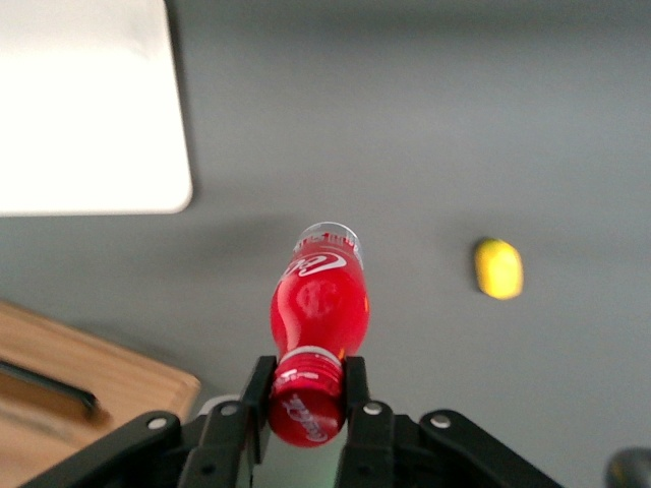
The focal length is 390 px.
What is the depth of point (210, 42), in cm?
44.4
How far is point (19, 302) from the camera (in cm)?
56.7
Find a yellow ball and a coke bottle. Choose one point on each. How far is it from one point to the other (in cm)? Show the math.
Yellow ball: at (498, 266), depth ~ 49.0 cm
Coke bottle: at (317, 321), depth ~ 16.7 cm
Offset in the image plane ~ 21.7 cm
Depth offset = 49.0 - 16.7 = 32.3 cm
Total distance = sqrt(offset in the image plane**2 + depth offset**2) = sqrt(21.7**2 + 32.3**2) = 38.9 cm
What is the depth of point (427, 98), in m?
0.462
